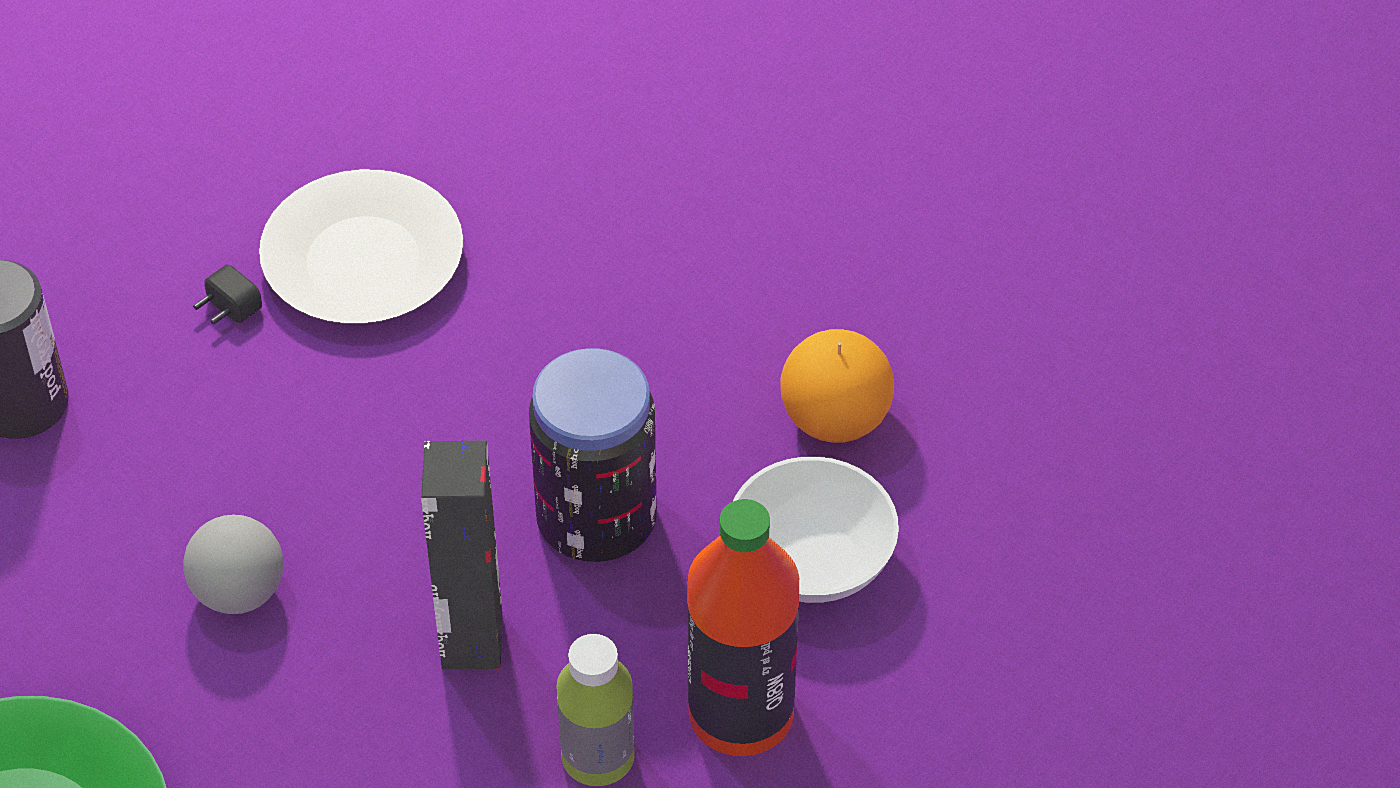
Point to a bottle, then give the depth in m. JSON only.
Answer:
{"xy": [742, 635], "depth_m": 1.874}

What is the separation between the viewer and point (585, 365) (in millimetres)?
2005

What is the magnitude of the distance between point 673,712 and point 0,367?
51.2 centimetres

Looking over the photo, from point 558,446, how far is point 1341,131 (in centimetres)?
70.6

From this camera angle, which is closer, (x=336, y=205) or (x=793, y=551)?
(x=793, y=551)

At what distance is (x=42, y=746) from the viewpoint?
6.488ft

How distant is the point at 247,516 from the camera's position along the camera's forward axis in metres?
2.102

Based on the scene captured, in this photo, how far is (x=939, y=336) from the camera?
2.200m

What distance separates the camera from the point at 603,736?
192.4 cm

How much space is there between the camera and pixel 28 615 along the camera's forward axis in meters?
2.052

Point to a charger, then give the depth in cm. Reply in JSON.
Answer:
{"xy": [231, 295], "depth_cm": 218.9}

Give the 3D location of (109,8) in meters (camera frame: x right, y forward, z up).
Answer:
(-0.461, 2.403, 0.301)

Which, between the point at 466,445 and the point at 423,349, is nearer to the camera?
the point at 466,445

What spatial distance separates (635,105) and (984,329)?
335 millimetres

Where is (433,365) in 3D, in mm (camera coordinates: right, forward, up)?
(-189, 2183, 20)

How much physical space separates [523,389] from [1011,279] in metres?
0.365

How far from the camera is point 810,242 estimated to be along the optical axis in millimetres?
2254

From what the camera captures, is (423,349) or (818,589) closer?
(818,589)

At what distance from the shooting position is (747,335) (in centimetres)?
220.0
